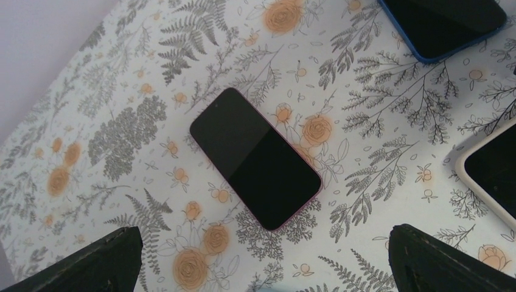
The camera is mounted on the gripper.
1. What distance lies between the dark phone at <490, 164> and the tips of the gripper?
7.7 inches.
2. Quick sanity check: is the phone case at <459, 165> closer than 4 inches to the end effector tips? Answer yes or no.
No.
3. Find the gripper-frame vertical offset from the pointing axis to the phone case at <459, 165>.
1.1 inches down.
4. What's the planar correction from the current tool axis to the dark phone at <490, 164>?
6.6 inches right and 0.9 inches down.
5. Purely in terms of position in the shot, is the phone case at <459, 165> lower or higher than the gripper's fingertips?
Higher.
